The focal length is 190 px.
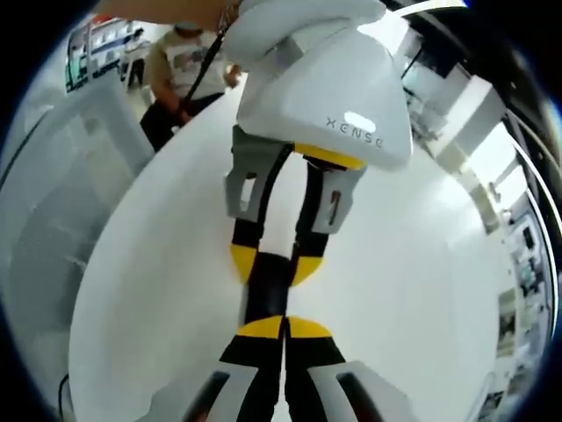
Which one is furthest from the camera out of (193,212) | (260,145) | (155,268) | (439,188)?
(439,188)

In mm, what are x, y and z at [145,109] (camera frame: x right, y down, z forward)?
(-839, -716, 740)

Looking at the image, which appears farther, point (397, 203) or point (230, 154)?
point (397, 203)

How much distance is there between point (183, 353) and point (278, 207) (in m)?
0.194

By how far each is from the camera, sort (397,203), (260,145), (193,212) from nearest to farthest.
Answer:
(260,145) → (193,212) → (397,203)

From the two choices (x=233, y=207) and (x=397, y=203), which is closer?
(x=233, y=207)

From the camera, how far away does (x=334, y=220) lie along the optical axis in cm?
13.6

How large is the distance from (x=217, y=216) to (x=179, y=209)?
47 millimetres

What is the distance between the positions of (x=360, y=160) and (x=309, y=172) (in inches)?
3.03

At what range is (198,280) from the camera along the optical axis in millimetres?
163

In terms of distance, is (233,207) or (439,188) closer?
(233,207)

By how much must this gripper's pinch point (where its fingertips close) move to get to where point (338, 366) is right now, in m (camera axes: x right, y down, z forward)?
(0.010, -0.003, -0.075)

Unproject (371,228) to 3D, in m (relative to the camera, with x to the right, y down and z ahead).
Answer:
(0.133, 0.003, 0.251)

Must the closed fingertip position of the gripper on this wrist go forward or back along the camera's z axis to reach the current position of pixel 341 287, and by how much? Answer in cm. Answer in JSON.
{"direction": "forward", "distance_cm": 6.9}

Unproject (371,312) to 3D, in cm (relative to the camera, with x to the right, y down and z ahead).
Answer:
(10.8, 10.5, 19.0)

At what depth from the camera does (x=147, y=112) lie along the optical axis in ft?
1.995

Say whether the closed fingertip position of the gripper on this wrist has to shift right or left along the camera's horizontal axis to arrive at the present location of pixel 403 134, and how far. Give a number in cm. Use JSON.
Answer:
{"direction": "right", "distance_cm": 2.8}

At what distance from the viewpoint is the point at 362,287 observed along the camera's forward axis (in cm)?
20.3

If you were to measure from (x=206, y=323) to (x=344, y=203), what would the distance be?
15.8cm

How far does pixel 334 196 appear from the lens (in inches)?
5.10

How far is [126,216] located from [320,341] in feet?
0.777

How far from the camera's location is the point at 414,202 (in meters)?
0.324

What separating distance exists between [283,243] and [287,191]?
0.075 metres

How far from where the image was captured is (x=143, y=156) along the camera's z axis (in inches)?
8.43

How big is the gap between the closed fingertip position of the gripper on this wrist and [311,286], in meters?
0.066

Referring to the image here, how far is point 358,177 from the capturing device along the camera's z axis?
11.9 cm

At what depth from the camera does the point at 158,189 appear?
19.6cm
